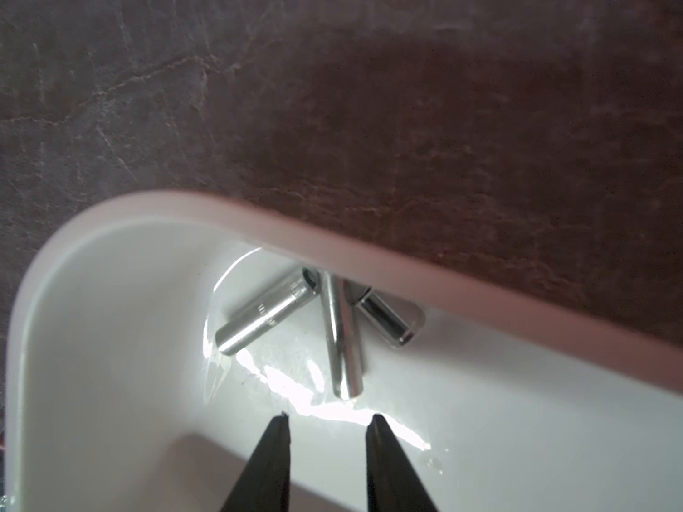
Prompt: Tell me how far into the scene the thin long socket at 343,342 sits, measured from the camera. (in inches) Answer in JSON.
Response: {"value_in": 4.6}

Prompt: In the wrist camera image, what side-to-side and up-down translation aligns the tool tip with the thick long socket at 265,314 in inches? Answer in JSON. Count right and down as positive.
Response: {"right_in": -0.9, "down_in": -0.6}

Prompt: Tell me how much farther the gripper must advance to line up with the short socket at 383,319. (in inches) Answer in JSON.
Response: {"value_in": 1.2}

